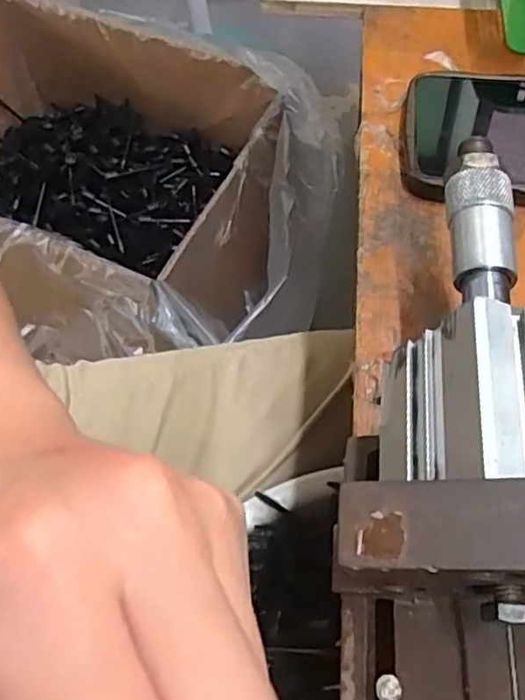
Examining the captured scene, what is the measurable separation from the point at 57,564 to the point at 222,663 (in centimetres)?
3.0

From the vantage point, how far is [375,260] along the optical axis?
28.9 centimetres

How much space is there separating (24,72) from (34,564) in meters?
0.954

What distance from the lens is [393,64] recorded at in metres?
0.341

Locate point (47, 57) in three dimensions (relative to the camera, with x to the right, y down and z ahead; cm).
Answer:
(-28.2, -40.2, 88.2)

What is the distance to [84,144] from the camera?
838mm

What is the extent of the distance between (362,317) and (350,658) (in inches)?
5.25

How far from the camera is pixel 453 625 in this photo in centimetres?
19.8

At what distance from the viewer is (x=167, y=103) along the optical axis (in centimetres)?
85.1

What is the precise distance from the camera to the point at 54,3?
0.798 metres

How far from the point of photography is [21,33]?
858 mm

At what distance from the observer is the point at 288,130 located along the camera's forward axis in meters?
0.629

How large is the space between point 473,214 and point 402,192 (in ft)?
0.325

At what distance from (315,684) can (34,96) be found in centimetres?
87.2

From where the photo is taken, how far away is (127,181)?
0.828 m

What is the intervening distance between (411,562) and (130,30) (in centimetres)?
78.3

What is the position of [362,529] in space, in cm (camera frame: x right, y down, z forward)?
(2.5, 4.0, 15.1)

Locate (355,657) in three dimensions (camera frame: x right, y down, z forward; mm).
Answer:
(31, 94, 206)
